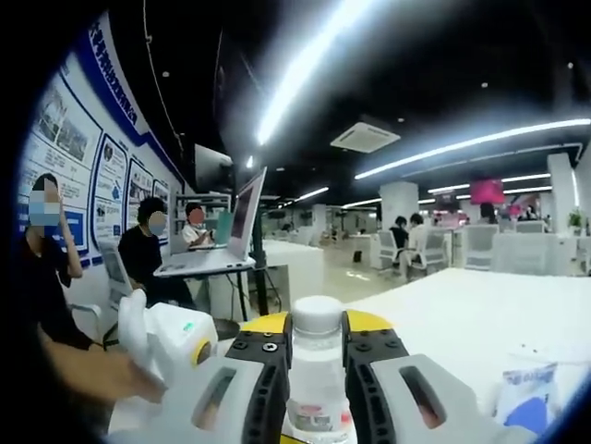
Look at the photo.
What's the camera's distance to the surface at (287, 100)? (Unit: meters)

That's 2.096 m.

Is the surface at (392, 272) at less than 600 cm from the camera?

yes

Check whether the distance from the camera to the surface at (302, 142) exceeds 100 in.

yes

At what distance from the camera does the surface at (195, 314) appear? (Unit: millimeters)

Looks like 120 mm.

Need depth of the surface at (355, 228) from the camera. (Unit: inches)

It's about 205.4 in away.

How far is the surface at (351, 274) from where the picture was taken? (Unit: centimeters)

Looks like 375.6 cm.

